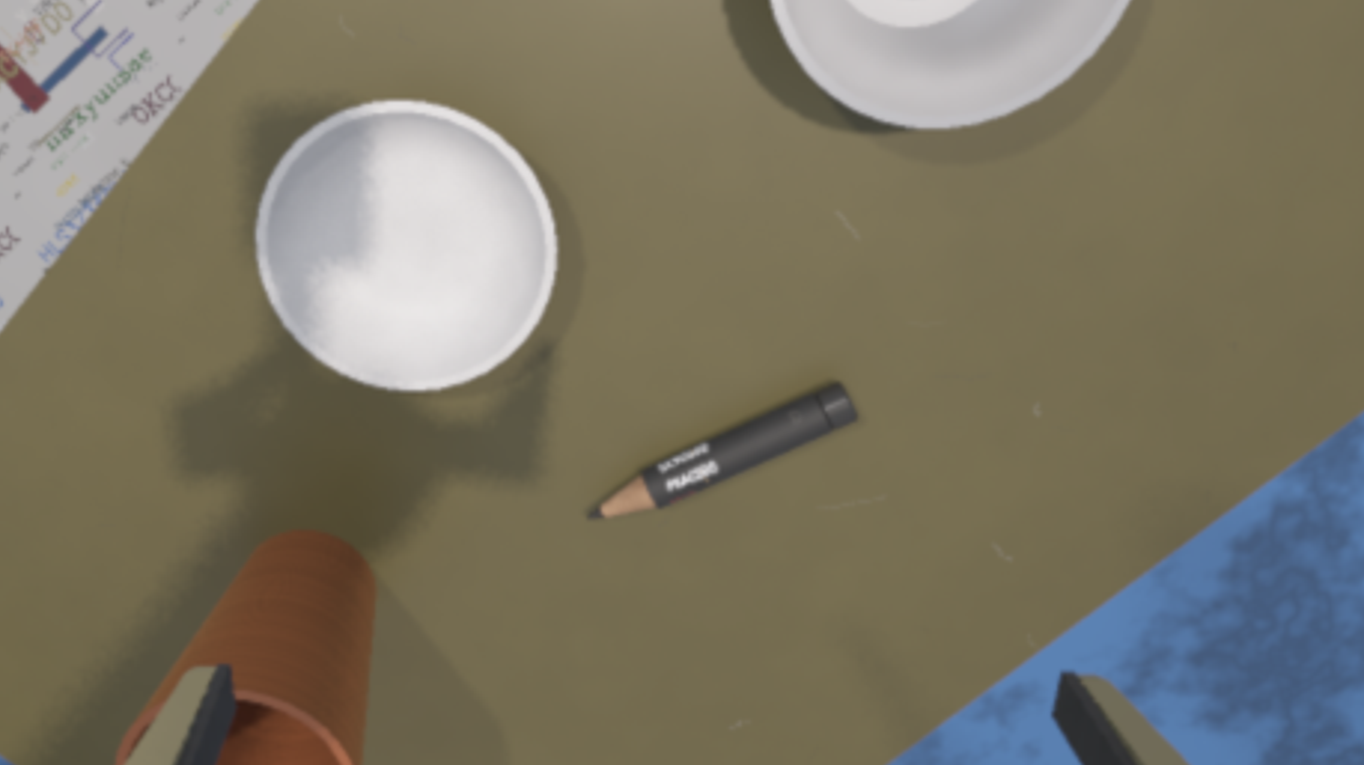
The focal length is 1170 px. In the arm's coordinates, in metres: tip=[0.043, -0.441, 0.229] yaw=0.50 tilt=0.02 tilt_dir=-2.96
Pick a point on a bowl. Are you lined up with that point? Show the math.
Bowl: at (406, 245)
Spot straight below the gripper: (588, 119)
Error right in the picture: about -0.058 m
Error up in the picture: about -0.040 m
Picture right, in the arm's axes = (cos(yaw), sin(yaw)) = (cos(0.50), sin(0.50)) = (0.878, 0.479)
Picture up, in the arm's axes = (-sin(yaw), cos(yaw)) = (-0.479, 0.878)
Move = error right * picture right + error up * picture up = -0.058 * (0.878, 0.479) + (-0.040) * (-0.479, 0.878) = (-0.032, -0.063) m
Target = tip + move = (0.043, -0.441) + (-0.032, -0.063) = (0.011, -0.504) m
Distance to move = sqrt((-0.032)^2 + (-0.063)^2) = 0.071 m
Lined up (within 0.02 m)? 0.071 >= 0.02, so no
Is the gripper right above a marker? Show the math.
Marker: at (734, 450)
Spot straight below the gripper: (588, 119)
Error right in the picture: about 0.050 m
Error up in the picture: about -0.108 m
Picture right, in the arm's axes = (cos(yaw), sin(yaw)) = (cos(0.50), sin(0.50)) = (0.878, 0.479)
Picture up, in the arm's axes = (-sin(yaw), cos(yaw)) = (-0.479, 0.878)
Move = error right * picture right + error up * picture up = 0.050 * (0.878, 0.479) + (-0.108) * (-0.479, 0.878) = (0.096, -0.071) m
Target = tip + move = (0.043, -0.441) + (0.096, -0.071) = (0.139, -0.512) m
Distance to move = sqrt(0.096^2 + (-0.071)^2) = 0.119 m
Lined up (within 0.02 m)? 0.119 >= 0.02, so no
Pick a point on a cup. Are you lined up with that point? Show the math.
Cup: at (305, 671)
Spot straight below the gripper: (588, 119)
Error right in the picture: about -0.082 m
Error up in the picture: about -0.146 m
Picture right, in the arm's axes = (cos(yaw), sin(yaw)) = (cos(0.50), sin(0.50)) = (0.878, 0.479)
Picture up, in the arm's axes = (-sin(yaw), cos(yaw)) = (-0.479, 0.878)
Move = error right * picture right + error up * picture up = -0.082 * (0.878, 0.479) + (-0.146) * (-0.479, 0.878) = (-0.002, -0.167) m
Target = tip + move = (0.043, -0.441) + (-0.002, -0.167) = (0.041, -0.608) m
Distance to move = sqrt((-0.002)^2 + (-0.167)^2) = 0.167 m
Lined up (within 0.02 m)? 0.167 >= 0.02, so no
